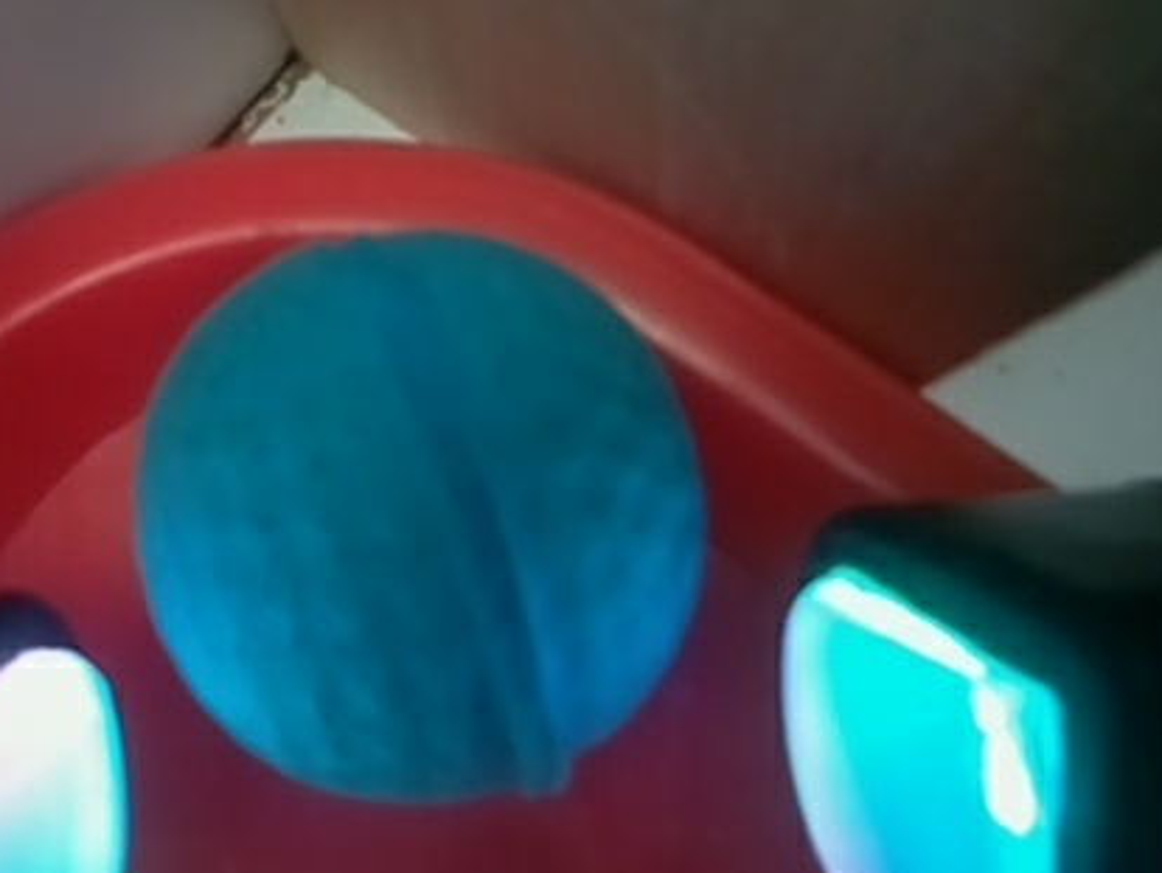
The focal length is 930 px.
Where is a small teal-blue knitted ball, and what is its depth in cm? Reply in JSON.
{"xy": [422, 498], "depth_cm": 4.9}
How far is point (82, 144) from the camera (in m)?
0.092
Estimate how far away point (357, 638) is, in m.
0.049
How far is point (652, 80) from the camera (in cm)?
6.4
